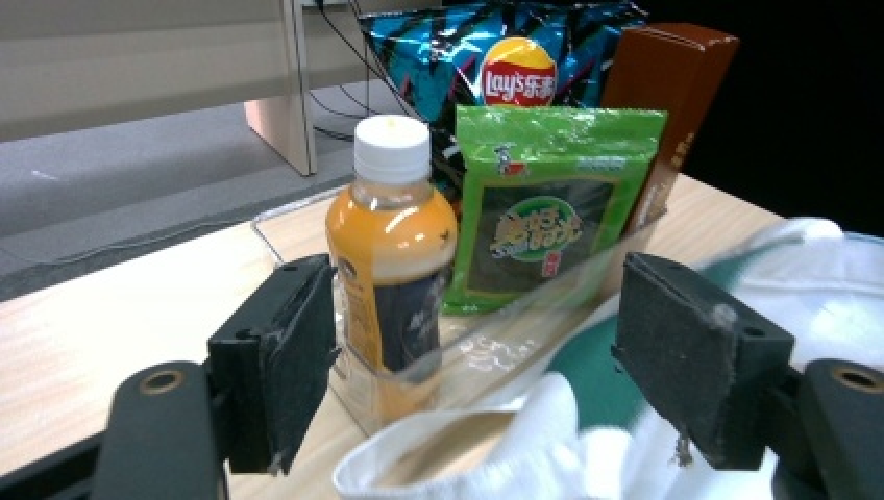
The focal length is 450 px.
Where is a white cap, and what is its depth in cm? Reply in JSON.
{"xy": [390, 142], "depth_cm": 17.1}
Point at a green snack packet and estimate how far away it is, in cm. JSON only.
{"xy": [557, 159], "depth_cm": 24.9}
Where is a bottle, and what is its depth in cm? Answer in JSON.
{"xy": [390, 223], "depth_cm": 18.4}
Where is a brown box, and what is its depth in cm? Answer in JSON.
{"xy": [674, 57], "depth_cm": 24.5}
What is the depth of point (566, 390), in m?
0.19
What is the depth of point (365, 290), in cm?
19.6
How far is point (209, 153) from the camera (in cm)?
181.3
